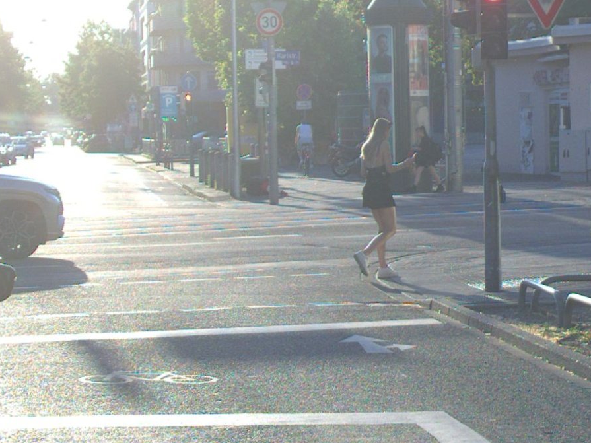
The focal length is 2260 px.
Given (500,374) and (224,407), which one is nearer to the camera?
(224,407)

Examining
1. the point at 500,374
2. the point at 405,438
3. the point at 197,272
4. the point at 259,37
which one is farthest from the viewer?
the point at 259,37

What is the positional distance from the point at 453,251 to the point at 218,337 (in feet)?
39.2

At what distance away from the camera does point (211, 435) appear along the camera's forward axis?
11796 mm

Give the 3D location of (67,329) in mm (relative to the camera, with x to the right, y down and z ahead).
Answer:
(-1830, 861, 18317)

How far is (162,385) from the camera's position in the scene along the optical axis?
14.3 m

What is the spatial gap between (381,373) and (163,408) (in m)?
2.36

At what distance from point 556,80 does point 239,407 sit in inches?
2151

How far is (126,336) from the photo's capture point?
58.1ft

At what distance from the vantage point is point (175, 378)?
1465cm

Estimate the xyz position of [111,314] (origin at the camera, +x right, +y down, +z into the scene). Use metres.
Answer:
(-1.62, 0.81, 20.00)

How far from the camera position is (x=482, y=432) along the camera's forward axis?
12.0m

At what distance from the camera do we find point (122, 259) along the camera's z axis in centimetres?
2824

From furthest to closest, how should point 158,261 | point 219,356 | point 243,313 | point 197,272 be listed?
point 158,261
point 197,272
point 243,313
point 219,356

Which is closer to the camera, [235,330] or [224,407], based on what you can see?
[224,407]

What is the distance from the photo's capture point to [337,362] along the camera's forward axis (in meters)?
15.8

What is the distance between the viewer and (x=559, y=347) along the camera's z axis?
16.2 m

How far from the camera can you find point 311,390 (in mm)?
13993

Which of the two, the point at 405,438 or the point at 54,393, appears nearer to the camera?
the point at 405,438

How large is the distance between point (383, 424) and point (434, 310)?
8076 mm

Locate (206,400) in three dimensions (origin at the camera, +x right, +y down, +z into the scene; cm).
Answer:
(-53, 105, 1343)

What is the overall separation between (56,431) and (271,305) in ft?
29.0

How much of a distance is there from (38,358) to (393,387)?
288cm
